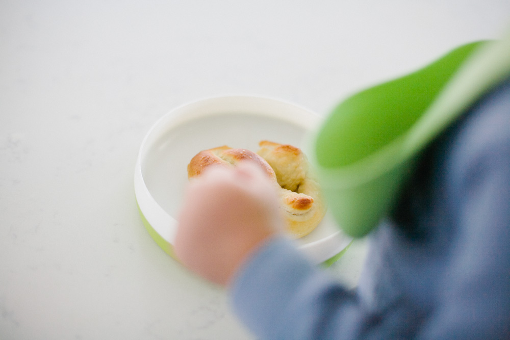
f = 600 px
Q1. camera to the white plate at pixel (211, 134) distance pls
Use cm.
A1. I'd estimate 52.8 cm.

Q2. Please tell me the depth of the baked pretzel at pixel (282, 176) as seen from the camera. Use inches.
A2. The camera is 19.4 in from the baked pretzel at pixel (282, 176).

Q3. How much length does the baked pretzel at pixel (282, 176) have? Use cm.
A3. around 10.8 cm

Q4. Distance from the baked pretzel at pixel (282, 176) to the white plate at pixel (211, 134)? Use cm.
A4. I get 8.0 cm.

